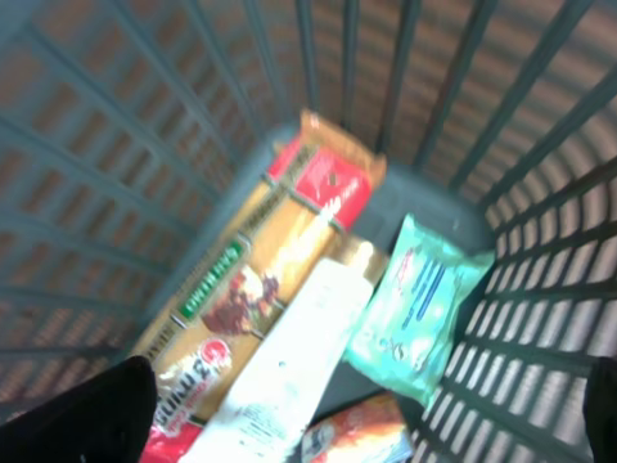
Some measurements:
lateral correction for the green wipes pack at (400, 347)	Right.
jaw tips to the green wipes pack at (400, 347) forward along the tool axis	182 millimetres.
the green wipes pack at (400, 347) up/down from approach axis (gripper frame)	Down 151 millimetres.
